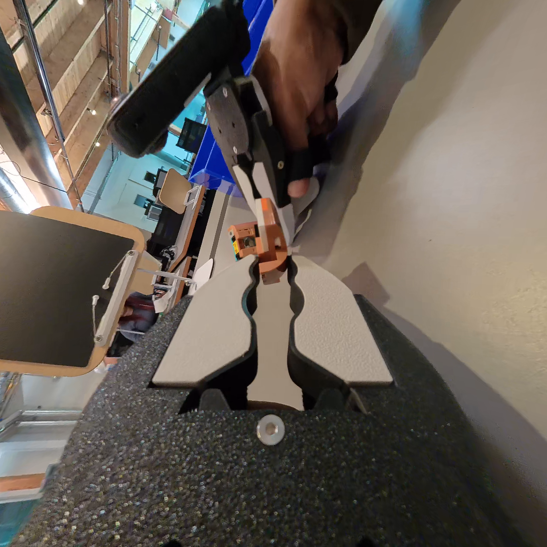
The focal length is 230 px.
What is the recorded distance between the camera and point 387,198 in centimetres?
16.2

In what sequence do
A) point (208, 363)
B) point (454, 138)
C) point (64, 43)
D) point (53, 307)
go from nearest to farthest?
1. point (208, 363)
2. point (454, 138)
3. point (53, 307)
4. point (64, 43)

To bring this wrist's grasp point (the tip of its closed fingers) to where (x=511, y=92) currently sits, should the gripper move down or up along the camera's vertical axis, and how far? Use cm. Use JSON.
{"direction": "up", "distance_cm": 8.2}

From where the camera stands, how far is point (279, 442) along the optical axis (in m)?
0.05

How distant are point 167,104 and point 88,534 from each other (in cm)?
19.6

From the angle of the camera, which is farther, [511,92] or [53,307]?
[53,307]

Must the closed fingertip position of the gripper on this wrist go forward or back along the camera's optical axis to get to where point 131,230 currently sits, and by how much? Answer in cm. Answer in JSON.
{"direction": "forward", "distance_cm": 41.0}

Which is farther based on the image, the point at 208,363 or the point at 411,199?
the point at 411,199

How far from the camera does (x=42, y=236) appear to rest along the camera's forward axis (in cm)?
49.4

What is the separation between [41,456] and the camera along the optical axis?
4811mm

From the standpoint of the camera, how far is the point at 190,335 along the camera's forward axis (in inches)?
3.03

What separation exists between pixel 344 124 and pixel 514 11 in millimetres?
124

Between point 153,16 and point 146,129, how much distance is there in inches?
304.49

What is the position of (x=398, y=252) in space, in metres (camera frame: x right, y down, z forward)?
(0.077, -0.013, 0.142)

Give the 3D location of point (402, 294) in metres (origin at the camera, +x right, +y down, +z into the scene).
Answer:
(0.074, 0.012, 0.132)

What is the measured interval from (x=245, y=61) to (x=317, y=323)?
1.516 ft

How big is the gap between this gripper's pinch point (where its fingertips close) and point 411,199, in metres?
0.10

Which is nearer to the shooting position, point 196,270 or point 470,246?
point 470,246

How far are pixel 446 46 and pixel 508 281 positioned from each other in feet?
0.57

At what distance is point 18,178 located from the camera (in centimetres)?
324.7

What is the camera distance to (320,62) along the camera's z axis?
17.2 cm

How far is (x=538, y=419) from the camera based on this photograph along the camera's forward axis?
79 mm

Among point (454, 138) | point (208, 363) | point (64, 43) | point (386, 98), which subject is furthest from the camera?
point (64, 43)

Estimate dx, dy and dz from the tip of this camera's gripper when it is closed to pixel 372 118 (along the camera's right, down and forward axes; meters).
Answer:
(0.087, -0.127, 0.057)

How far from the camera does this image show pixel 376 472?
4.4cm

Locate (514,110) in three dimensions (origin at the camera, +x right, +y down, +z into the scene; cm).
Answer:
(11.8, -8.0, 11.2)

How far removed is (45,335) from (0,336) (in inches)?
2.71
